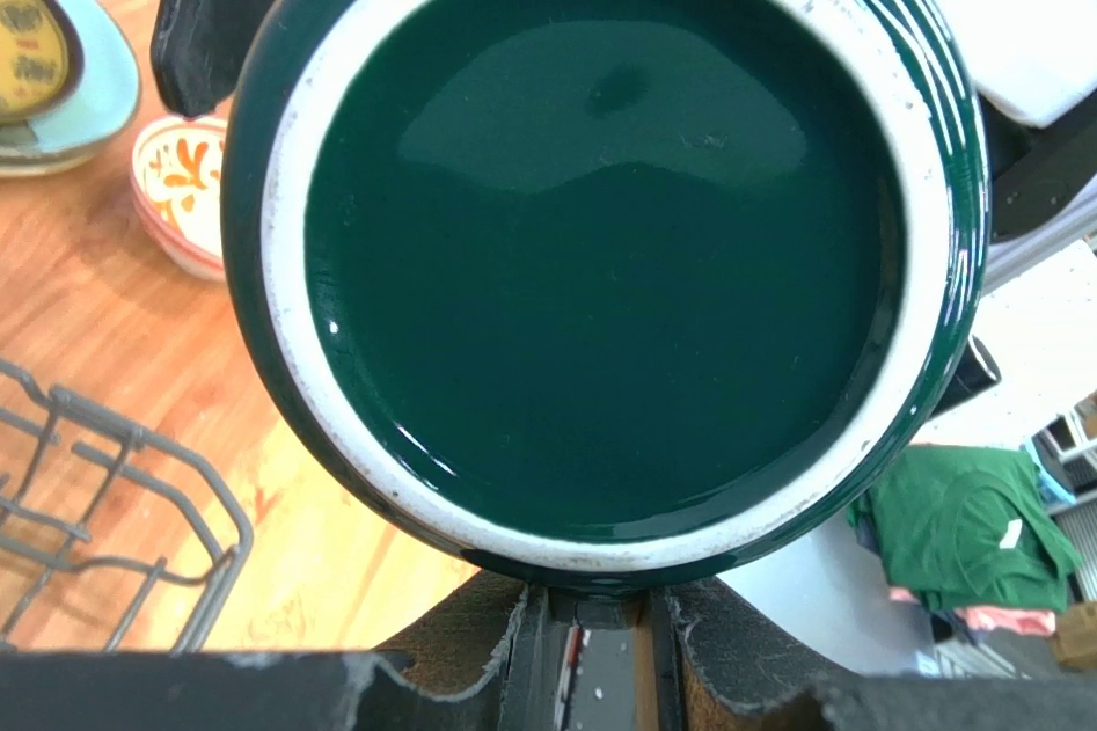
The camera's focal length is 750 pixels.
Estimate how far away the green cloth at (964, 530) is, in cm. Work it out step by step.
Real span: about 19.4 cm
Edges: (964, 606), (966, 448)
Apparent span = sqrt((966 - 964)^2 + (606 - 448)^2) = 158 px
Distance from the camera = focal length * real span / apparent span = 750 * 19.4 / 158 = 92.1 cm
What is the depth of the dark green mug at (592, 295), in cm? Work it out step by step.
Real span: about 8.4 cm
Edges: (233, 295), (975, 295)
Apparent span = 975 - 233 = 742 px
Distance from the camera = focal length * real span / apparent span = 750 * 8.4 / 742 = 8.5 cm
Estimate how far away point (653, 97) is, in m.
0.082
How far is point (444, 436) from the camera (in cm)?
9.5
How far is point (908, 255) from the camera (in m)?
0.083
